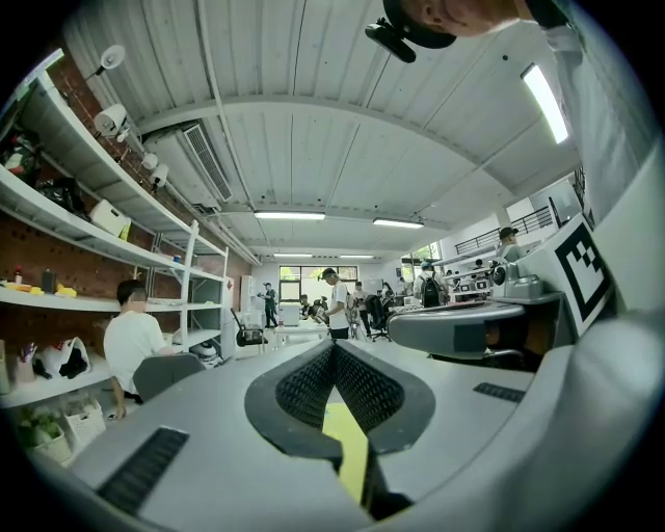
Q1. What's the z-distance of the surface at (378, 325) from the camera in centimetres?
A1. around 380 centimeters

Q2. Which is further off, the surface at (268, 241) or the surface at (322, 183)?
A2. the surface at (268, 241)

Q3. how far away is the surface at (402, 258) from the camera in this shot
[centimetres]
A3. around 569 centimeters

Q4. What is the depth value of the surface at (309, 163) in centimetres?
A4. around 208 centimeters

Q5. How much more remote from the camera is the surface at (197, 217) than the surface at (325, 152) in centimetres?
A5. around 48 centimeters

